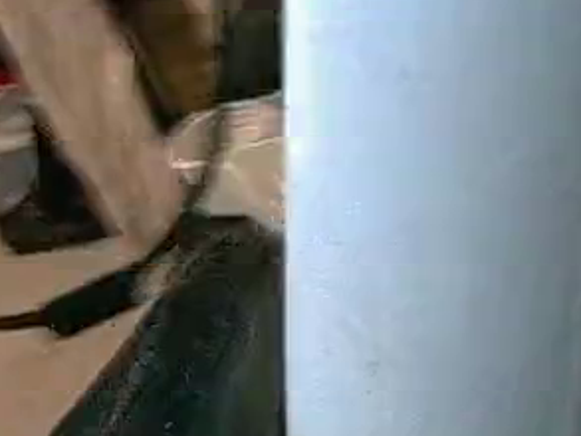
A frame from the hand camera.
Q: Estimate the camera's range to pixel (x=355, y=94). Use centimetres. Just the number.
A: 5.3
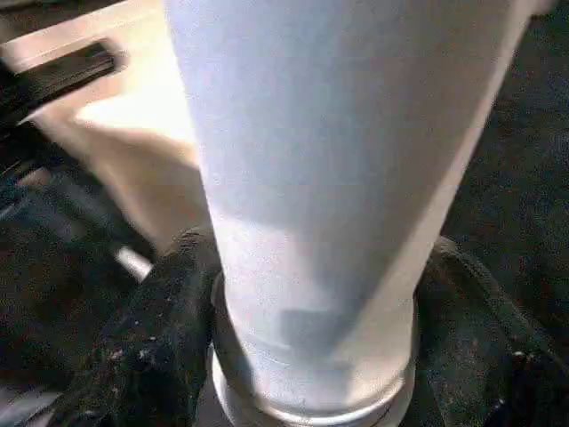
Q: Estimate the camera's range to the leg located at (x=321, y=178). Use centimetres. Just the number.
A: 4.7
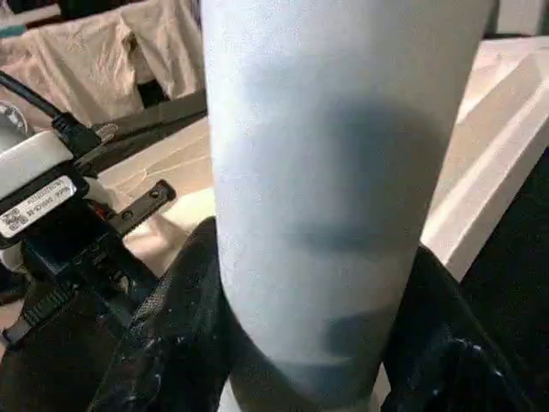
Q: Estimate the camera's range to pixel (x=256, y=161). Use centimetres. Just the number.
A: 5.1
